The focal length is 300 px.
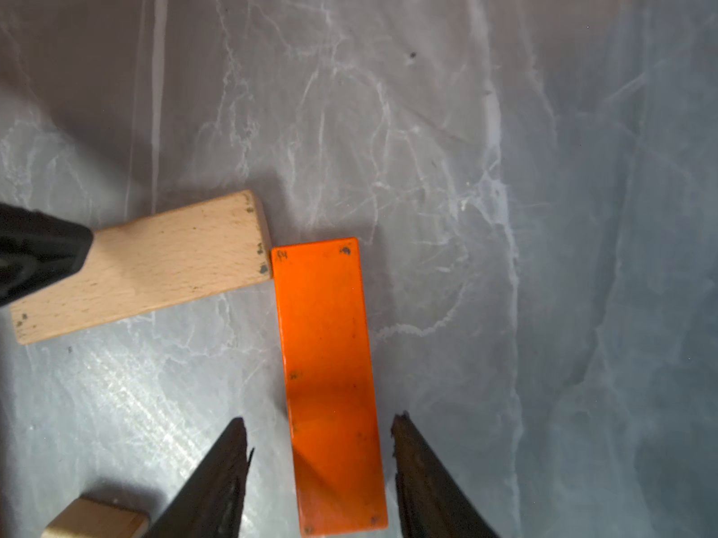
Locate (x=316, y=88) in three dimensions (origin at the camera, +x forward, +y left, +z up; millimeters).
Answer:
(114, 17, 65)

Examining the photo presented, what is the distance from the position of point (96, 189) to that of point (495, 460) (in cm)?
18.0

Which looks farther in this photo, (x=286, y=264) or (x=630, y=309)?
(x=630, y=309)

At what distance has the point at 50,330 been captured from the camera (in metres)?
0.090

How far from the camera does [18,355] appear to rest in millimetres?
101

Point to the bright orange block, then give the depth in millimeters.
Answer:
(327, 373), 100 millimeters

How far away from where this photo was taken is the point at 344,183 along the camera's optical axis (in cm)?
11.5

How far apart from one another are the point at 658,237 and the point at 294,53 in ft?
0.501

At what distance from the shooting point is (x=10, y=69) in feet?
0.330

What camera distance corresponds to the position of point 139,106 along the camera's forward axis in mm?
107

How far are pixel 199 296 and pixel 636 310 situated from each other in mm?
160

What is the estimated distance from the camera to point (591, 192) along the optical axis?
0.126 meters

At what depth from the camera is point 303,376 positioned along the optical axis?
99mm

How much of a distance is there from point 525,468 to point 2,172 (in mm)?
227

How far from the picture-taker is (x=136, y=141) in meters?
0.107

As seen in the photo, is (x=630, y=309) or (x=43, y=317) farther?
(x=630, y=309)

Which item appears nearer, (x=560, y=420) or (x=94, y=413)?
(x=94, y=413)

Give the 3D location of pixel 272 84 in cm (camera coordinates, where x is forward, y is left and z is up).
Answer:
(11.2, 3.4, 6.6)
